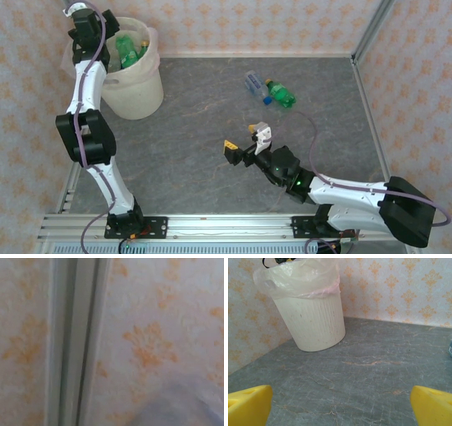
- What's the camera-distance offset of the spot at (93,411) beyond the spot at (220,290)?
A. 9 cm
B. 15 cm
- B. 15 cm
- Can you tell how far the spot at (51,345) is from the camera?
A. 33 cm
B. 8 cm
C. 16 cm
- A. 33 cm
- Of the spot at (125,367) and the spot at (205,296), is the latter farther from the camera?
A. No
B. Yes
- A. No
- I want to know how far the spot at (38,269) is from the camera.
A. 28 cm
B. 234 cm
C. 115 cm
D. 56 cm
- A. 28 cm
